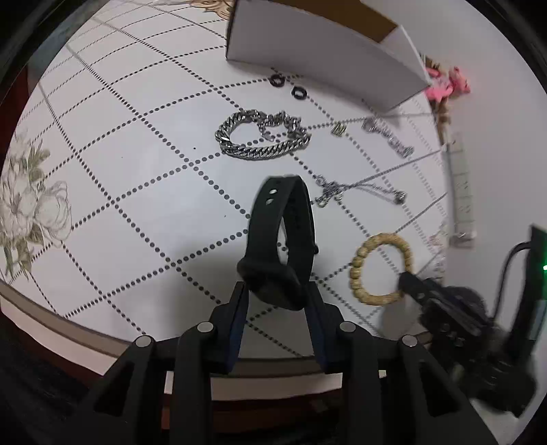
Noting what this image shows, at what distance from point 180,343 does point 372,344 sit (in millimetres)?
68

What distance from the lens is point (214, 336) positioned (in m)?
0.069

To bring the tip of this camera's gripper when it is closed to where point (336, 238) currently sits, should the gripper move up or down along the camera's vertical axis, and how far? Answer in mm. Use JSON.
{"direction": "up", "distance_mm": 31}

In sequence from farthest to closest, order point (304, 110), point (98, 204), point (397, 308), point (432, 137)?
1. point (432, 137)
2. point (397, 308)
3. point (304, 110)
4. point (98, 204)

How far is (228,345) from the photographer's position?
6.6cm

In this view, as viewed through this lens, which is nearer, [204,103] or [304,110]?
[204,103]

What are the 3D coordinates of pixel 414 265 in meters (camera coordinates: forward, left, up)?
(0.188, -0.151, -0.036)

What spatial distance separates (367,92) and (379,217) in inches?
5.06

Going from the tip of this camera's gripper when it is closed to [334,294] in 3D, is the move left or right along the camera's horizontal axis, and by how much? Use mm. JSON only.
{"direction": "right", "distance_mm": 48}

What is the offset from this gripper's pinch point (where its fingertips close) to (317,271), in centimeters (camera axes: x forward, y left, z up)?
(2.4, -3.3, 0.5)

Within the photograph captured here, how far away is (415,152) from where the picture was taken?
19.8 cm

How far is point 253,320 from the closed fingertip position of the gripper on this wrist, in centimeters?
3.2

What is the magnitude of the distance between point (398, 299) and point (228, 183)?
187mm

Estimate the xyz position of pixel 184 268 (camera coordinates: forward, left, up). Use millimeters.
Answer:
(128, 59, -23)

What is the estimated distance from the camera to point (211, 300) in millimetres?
132

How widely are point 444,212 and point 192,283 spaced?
301 mm

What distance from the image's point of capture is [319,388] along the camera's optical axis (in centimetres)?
15.4

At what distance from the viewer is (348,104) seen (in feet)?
0.558

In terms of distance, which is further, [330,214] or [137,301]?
[330,214]

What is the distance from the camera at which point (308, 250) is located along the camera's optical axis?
127mm

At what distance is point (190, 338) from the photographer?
0.065m

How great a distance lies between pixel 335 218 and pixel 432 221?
0.494 ft

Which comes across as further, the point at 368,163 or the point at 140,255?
the point at 368,163

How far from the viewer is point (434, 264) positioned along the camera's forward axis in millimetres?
201

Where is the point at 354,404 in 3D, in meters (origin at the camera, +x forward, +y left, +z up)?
(0.038, -0.021, -0.044)

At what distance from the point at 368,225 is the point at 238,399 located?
18.8 centimetres

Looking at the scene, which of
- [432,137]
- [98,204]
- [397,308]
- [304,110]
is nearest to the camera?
[98,204]
